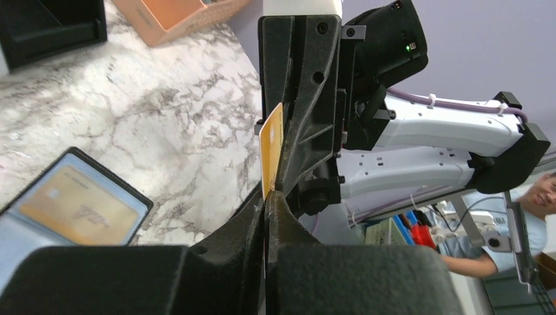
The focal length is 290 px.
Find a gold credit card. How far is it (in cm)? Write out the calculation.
Position in the image: (72, 206)
Endpoints: (65, 236), (96, 184)
Apparent size = sqrt((96 - 65)^2 + (236 - 184)^2) = 61 px
Physical size: about 5.5 cm
Distance from the camera = focal length * physical size / apparent size = 290 * 5.5 / 61 = 26.1 cm
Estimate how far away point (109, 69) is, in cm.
36.3
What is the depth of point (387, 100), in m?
0.342
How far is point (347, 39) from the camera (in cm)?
20.1
